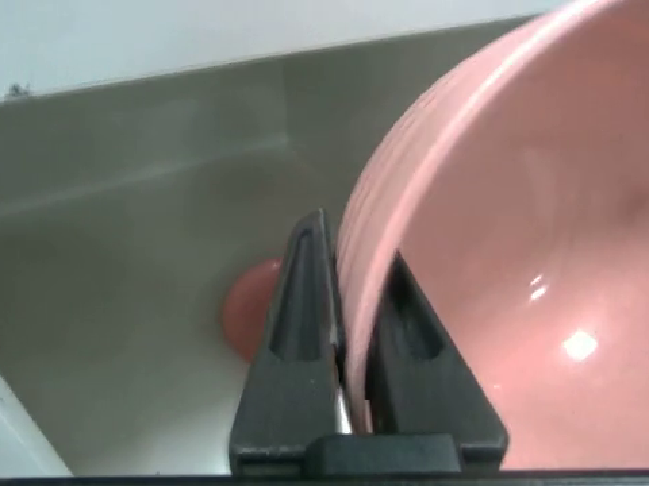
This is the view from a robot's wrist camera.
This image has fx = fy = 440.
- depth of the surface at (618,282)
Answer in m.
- The surface at (618,282) sits about 0.168 meters away.
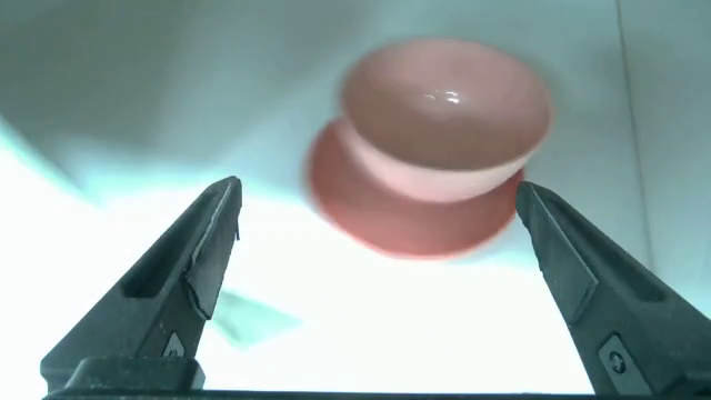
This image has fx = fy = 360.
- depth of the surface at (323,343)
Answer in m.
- The surface at (323,343) sits about 0.234 meters away.
